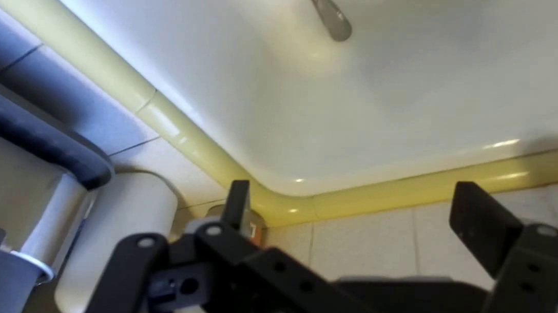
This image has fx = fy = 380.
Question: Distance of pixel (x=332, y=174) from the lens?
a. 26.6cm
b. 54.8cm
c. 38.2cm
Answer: c

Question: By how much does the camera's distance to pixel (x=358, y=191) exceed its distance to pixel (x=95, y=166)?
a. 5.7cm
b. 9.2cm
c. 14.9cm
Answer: b

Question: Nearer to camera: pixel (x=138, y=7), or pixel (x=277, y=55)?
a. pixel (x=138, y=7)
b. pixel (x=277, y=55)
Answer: a

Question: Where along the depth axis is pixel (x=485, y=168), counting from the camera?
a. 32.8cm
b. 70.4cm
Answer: a

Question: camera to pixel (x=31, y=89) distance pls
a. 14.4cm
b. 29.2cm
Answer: b

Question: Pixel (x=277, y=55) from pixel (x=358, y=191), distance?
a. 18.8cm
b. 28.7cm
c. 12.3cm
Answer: a

